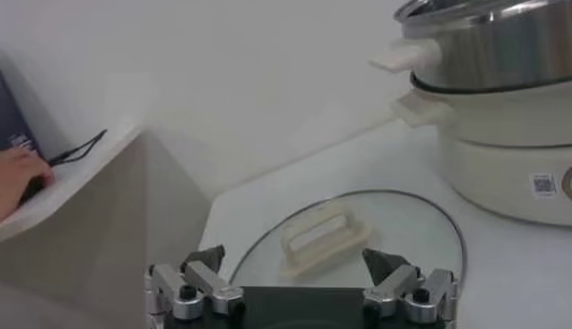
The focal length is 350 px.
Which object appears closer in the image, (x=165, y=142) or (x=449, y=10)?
(x=449, y=10)

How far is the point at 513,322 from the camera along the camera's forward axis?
0.909ft

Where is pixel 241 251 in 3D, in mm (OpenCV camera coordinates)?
(-67, 129, 525)

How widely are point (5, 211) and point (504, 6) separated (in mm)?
557

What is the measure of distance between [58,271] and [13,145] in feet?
1.111

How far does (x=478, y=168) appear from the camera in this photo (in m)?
0.354

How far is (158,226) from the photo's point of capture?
2.597ft

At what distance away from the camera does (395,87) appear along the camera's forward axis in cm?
67.8

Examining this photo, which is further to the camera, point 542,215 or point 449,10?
point 542,215

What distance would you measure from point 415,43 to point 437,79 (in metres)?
0.039

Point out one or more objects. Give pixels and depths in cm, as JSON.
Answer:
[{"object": "cover", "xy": [343, 237], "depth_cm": 39.6}]

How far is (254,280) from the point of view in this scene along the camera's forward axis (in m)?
0.450

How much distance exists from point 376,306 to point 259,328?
49 millimetres

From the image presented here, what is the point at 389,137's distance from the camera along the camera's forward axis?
640mm

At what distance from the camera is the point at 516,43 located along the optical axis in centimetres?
25.8

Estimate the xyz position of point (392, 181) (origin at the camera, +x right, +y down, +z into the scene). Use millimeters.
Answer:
(155, 24, 516)

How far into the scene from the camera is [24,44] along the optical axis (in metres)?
0.642

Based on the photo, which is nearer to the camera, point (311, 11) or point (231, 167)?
point (311, 11)
